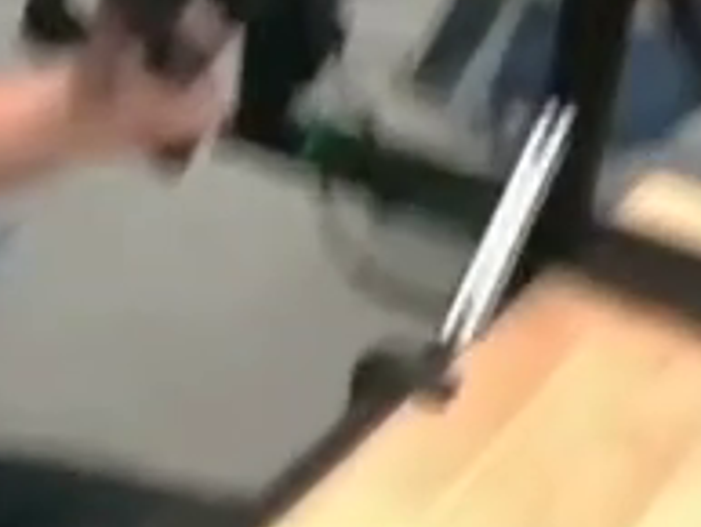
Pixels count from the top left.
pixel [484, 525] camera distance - 58.5 centimetres
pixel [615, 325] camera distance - 75.6 centimetres
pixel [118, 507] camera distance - 59.5 centimetres
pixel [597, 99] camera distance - 74.3 centimetres
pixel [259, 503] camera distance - 59.3 centimetres
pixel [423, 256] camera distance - 86.3 centimetres
